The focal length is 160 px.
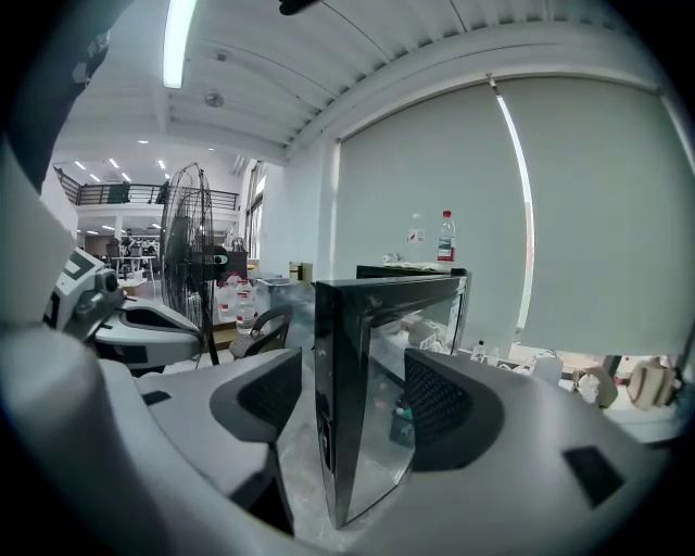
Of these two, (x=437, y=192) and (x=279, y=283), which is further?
(x=279, y=283)

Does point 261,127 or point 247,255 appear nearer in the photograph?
point 261,127

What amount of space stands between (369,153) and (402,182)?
0.569 meters

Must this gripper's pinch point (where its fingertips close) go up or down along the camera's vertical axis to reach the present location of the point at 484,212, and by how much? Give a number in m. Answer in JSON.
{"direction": "up", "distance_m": 0.431}

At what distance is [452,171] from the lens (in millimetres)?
966

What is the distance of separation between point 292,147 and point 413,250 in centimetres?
265.0

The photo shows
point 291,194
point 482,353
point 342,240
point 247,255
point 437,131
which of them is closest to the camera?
point 482,353

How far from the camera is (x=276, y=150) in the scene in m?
2.217

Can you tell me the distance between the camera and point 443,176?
1019mm

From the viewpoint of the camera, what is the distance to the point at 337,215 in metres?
1.849

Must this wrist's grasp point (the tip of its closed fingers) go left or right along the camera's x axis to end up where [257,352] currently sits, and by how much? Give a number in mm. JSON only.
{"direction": "left", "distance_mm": 594}

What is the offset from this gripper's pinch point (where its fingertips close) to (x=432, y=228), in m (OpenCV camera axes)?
(0.609, -0.365, 1.006)

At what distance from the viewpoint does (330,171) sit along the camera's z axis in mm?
1773

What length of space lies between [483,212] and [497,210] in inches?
3.63

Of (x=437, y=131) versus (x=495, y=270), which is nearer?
(x=495, y=270)

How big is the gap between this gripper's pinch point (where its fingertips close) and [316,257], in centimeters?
171.6

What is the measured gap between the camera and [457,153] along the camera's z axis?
91.7 cm

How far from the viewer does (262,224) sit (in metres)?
3.306

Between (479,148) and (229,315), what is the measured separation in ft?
9.921

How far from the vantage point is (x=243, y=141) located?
6.018 feet

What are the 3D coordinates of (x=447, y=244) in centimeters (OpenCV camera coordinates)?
(36.0, -9.8, 55.4)

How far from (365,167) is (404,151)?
450 mm

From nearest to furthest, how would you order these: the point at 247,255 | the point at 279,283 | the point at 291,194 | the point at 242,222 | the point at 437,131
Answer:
the point at 437,131, the point at 279,283, the point at 291,194, the point at 247,255, the point at 242,222

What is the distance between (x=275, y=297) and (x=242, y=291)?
75.4cm

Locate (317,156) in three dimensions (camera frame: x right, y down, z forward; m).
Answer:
(-0.402, -1.408, 1.772)

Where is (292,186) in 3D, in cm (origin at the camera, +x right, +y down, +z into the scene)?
(-86.0, -126.9, 222.8)

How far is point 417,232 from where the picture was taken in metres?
0.630
